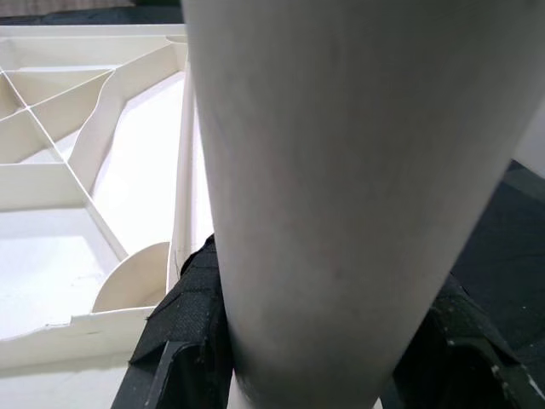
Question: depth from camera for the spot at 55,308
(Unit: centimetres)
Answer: 15.9 centimeters

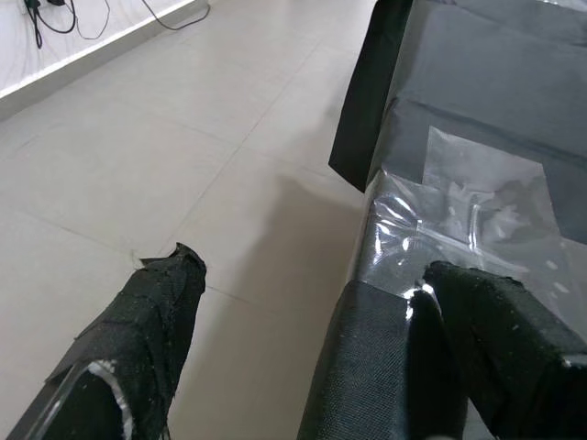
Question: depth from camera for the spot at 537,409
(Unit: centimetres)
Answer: 6.3 centimeters

